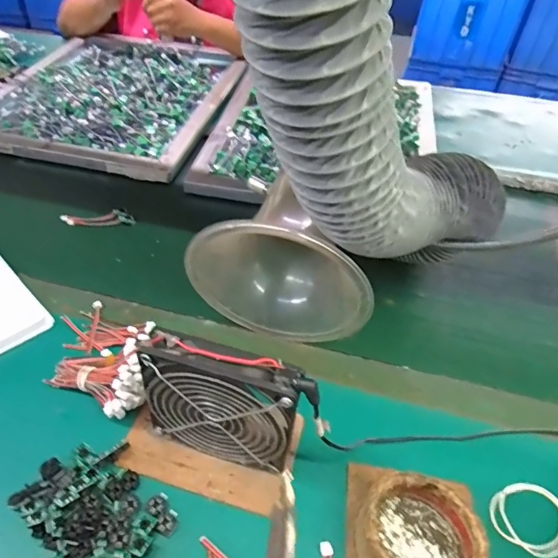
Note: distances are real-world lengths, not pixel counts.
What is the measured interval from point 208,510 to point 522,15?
2.47 m

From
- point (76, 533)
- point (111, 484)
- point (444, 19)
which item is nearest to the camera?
point (76, 533)

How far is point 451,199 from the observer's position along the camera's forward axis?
1.443 ft

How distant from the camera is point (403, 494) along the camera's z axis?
385 mm

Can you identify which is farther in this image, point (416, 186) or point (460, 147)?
point (460, 147)

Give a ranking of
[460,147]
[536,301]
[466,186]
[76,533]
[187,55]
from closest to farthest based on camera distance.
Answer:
[76,533] → [466,186] → [536,301] → [460,147] → [187,55]

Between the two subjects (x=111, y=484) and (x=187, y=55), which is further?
(x=187, y=55)

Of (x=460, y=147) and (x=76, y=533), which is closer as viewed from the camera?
(x=76, y=533)

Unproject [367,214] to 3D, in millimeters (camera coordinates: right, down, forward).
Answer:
(66, -48, 358)

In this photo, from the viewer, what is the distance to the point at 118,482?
0.36 m

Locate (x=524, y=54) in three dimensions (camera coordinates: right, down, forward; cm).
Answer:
(110.5, -101.1, 222.5)

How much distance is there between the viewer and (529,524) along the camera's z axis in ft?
1.25

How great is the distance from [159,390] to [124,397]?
0.188 feet

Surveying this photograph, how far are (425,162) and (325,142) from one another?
18.4 centimetres

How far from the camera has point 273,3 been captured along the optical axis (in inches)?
9.09

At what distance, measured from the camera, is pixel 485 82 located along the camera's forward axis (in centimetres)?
231.2

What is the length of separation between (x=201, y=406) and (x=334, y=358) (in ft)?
0.62

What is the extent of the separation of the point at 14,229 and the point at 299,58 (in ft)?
2.20

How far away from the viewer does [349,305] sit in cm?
43.4

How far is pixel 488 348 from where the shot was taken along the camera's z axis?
0.53m

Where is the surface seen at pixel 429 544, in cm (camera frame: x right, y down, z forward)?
(11.4, 20.3, 35.9)

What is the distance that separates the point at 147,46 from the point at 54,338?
29.11 inches

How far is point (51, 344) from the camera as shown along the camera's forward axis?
0.50 meters
